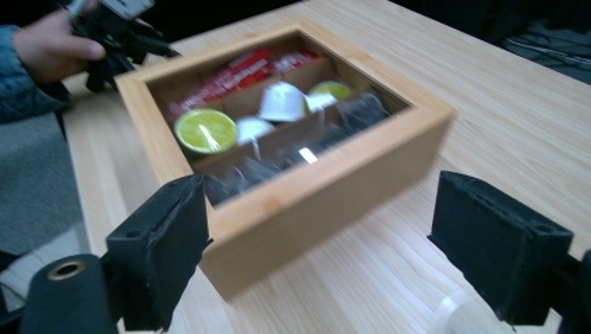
Along the viewing direction, how far away is the surface at (154, 177)? 0.329 m
Along the viewing direction, how far away is the green-topped capsule @ (205, 130)? 0.270 m
Along the viewing direction, how far away is the surface at (131, 295)? 0.064 m
